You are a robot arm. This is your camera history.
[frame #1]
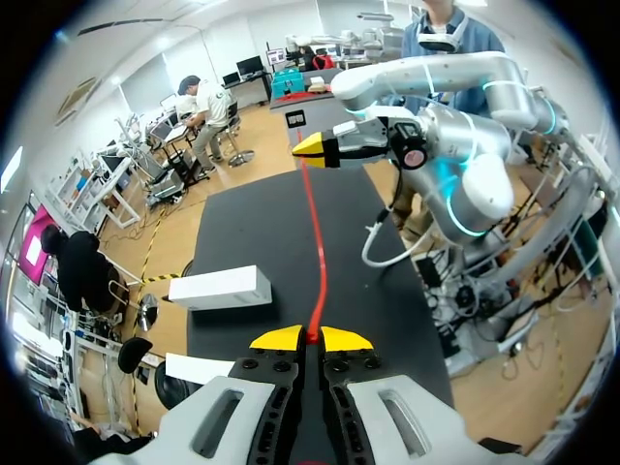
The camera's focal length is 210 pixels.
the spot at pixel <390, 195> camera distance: 66.9 inches
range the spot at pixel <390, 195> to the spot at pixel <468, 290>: 41.5 inches
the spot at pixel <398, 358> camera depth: 15.5 inches
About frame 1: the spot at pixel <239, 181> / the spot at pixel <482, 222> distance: 92.7 inches
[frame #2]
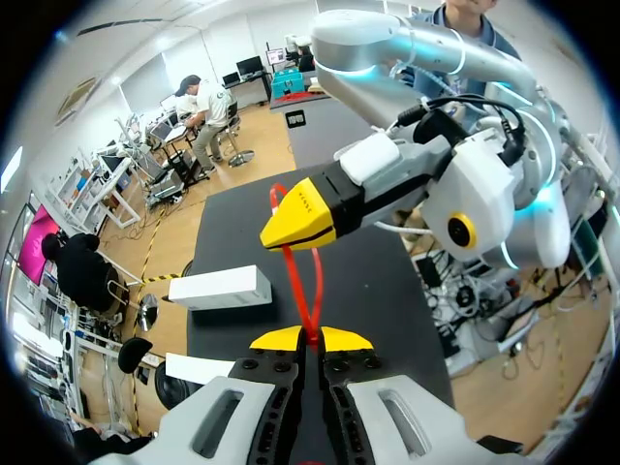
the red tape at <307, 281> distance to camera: 21.4 inches
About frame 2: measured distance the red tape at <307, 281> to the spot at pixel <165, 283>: 68.4 inches
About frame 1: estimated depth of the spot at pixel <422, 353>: 15.3 inches
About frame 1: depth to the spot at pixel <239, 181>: 86.4 inches
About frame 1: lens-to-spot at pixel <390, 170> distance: 73.8 inches
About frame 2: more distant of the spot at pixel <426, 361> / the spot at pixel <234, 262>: the spot at pixel <234, 262>
